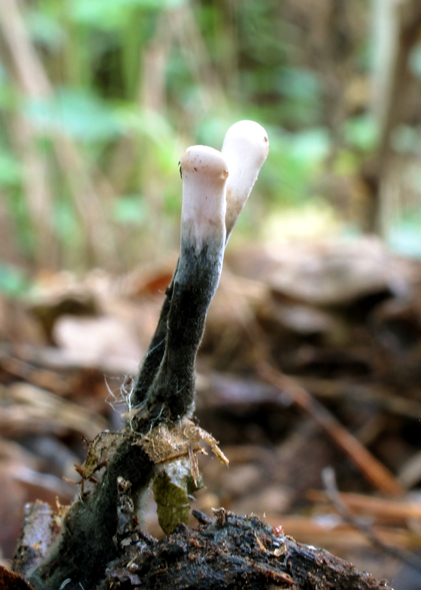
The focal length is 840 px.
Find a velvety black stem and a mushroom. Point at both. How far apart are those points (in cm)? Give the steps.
Velvety black stem: pixel (184, 331), depth ≈ 10.7 cm
Mushroom: pixel (205, 216), depth ≈ 10.4 cm
Difference across the image ≈ 1.5 cm
Depth difference = 10.7 − 10.4 = 0.3 cm
Total distance = √(difference across the image² + depth difference²) = √(1.5² + 0.3²) = 1.5 cm
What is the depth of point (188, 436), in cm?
11.0
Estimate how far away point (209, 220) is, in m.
0.10
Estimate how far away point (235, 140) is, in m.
0.11
